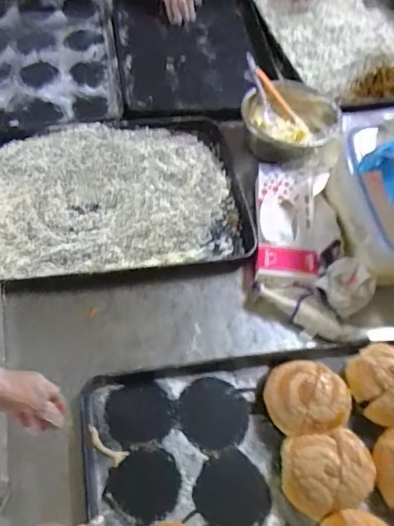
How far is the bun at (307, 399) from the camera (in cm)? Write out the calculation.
Endpoints: (262, 398), (351, 398)
Physical span ≈ 14.2 cm
Apparent span = 351 - 262 = 89 px
Focal length ≈ 450 px
Distance = focal length · physical span / apparent span = 450 · 14.2 / 89 = 71.8 cm
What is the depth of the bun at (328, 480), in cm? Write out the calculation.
Endpoints: (281, 474), (376, 474)
Physical span ≈ 14.0 cm
Apparent span = 376 - 281 = 95 px
Distance = focal length · physical span / apparent span = 450 · 14.0 / 95 = 66.3 cm
